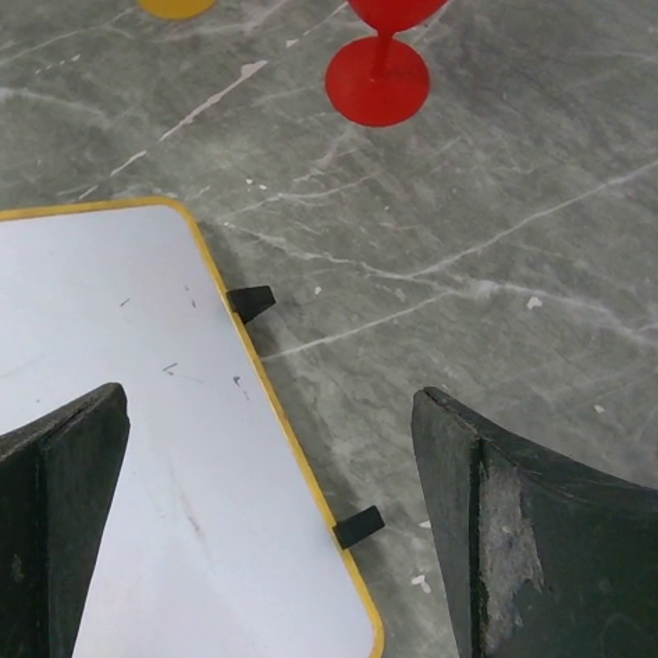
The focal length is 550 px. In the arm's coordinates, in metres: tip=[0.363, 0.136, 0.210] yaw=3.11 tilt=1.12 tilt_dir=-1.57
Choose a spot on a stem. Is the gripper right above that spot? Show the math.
Stem: pixel (377, 70)
Going straight down, the gripper lands at: (302, 431)
Offset right in the picture ≈ 0.053 m
Offset up in the picture ≈ 0.251 m
Picture right, in the arm's axes = (cos(yaw), sin(yaw)) = (cos(3.11), sin(3.11)) = (-1.000, 0.032)
Picture up, in the arm's axes = (-sin(yaw), cos(yaw)) = (-0.032, -1.000)
Move = offset right × picture right + offset up × picture up = 0.053 × (-1.000, 0.032) + 0.251 × (-0.032, -1.000) = (-0.061, -0.249) m
Target = tip + move = (0.363, 0.136) + (-0.061, -0.249) = (0.302, -0.113) m
Distance to move = √((-0.061)² + (-0.249)²) = 0.256 m
Lined up (within 0.02 m)? 0.256 ≥ 0.02, so no
